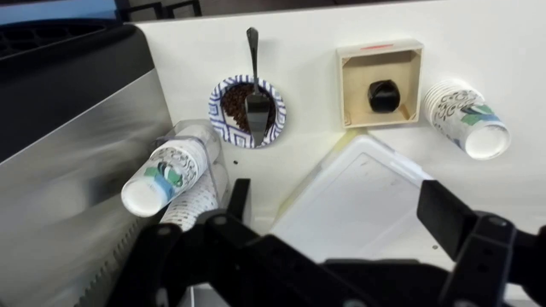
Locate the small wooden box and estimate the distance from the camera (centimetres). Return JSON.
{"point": [355, 84], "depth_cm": 61.0}
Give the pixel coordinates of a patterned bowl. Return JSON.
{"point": [232, 133]}
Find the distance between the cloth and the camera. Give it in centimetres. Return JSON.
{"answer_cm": null}
